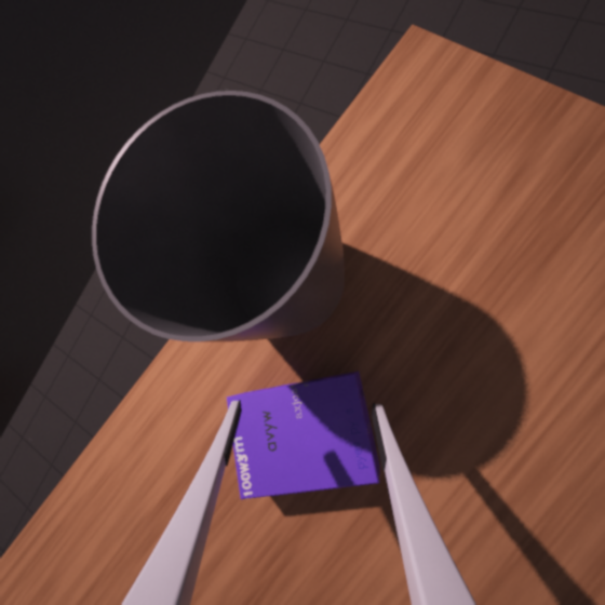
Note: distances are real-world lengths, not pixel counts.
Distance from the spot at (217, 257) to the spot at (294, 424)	11.4 centimeters
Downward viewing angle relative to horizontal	74°
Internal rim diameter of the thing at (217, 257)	9.4 centimeters
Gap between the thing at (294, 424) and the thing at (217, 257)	2.8 centimeters
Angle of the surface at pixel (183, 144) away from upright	3°
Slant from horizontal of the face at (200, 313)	85°
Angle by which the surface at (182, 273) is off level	85°
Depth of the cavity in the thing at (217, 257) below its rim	11.4 centimeters
